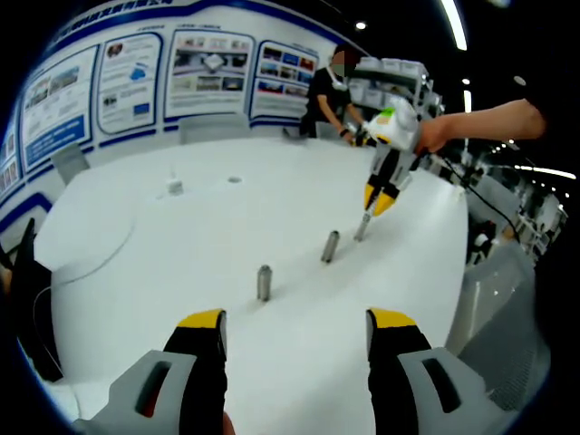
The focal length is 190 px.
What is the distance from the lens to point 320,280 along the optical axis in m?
0.268

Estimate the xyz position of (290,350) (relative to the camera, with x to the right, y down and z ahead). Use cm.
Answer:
(-0.3, 13.9, 17.6)

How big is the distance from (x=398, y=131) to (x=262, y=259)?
28.0 cm

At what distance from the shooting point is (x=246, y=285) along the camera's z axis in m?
0.243

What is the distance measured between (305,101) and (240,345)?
2.889m

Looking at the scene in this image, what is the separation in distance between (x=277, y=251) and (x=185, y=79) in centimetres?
207.2

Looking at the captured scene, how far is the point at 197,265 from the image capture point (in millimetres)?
252

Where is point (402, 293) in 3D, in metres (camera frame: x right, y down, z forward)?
(0.178, 0.115, 0.260)

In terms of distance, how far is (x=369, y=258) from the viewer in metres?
0.323

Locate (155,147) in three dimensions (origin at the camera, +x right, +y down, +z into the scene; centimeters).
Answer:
(-143.6, -78.0, 151.9)

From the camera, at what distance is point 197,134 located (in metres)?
0.865

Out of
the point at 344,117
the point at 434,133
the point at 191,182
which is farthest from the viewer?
the point at 344,117

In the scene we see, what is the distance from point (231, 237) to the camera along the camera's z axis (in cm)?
31.5

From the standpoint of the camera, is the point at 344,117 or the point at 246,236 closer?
the point at 246,236

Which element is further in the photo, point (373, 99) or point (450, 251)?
point (373, 99)

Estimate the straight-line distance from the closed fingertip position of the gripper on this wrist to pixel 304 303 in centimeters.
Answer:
12.6

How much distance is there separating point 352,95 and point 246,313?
2996 millimetres

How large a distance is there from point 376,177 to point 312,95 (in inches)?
51.54

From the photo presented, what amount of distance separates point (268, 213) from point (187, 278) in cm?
21.6

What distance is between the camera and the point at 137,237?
265 millimetres

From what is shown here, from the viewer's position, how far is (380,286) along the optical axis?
10.56 inches

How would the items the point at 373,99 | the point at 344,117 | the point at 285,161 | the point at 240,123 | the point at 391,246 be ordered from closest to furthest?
the point at 391,246 → the point at 285,161 → the point at 240,123 → the point at 373,99 → the point at 344,117

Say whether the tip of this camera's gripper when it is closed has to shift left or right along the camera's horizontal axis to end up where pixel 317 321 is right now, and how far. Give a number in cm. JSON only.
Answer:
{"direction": "right", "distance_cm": 2.6}

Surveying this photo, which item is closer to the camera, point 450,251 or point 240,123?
point 450,251

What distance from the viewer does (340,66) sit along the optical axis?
1.077m

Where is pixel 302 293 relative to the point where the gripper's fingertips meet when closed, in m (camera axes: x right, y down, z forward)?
(0.009, 0.037, 0.130)

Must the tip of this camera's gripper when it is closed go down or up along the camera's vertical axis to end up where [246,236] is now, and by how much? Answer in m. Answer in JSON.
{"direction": "up", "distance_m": 0.033}
